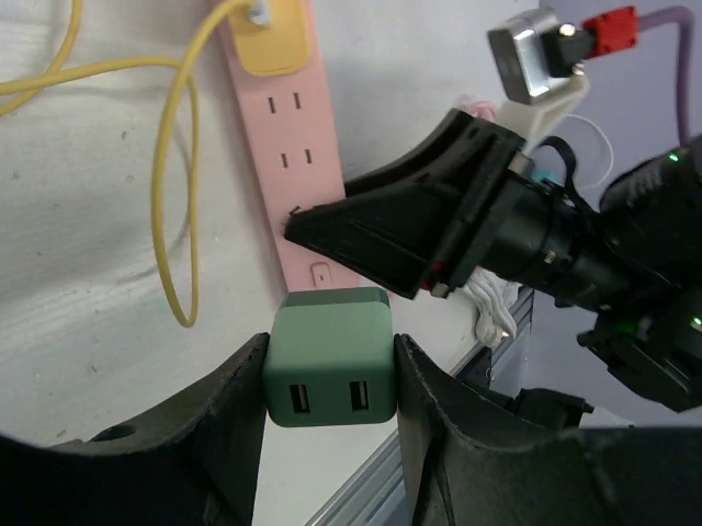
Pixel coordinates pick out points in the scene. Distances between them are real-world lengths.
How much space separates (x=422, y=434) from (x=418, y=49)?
338mm

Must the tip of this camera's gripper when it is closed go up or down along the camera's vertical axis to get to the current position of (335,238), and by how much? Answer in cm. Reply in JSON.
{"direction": "up", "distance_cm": 4.0}

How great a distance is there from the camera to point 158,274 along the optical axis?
211mm

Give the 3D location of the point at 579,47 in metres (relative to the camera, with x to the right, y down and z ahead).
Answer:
(0.102, -0.101, 0.195)

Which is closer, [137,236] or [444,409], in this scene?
[444,409]

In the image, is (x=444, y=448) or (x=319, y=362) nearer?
(x=444, y=448)

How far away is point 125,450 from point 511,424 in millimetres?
58

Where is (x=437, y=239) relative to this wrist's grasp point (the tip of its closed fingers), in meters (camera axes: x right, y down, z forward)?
(0.051, -0.039, 0.082)

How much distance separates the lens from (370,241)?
236 millimetres

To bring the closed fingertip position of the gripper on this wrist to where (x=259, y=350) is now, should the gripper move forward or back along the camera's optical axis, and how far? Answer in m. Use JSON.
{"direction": "back", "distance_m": 0.024}

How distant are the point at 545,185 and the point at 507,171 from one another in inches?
1.93

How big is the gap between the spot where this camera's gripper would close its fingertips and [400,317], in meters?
0.261

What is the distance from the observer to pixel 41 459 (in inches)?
1.60

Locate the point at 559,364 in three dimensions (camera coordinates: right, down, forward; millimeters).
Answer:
(360, 174, 758)

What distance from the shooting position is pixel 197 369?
0.785ft

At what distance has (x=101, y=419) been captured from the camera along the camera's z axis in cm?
20.1

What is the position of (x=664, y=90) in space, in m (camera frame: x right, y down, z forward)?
(0.395, -0.227, 0.545)

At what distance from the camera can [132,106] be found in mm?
187

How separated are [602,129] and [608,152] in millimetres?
33

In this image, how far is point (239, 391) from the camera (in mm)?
100

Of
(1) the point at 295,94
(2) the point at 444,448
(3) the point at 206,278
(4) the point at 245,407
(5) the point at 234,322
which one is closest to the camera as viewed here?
(2) the point at 444,448

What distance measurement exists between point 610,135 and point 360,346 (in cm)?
62.3

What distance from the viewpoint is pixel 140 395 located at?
0.706ft

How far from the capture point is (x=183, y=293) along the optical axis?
0.224 m

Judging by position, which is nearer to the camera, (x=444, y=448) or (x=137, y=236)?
(x=444, y=448)

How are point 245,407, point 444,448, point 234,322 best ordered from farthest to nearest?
1. point 234,322
2. point 245,407
3. point 444,448

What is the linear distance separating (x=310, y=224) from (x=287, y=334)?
0.113 m
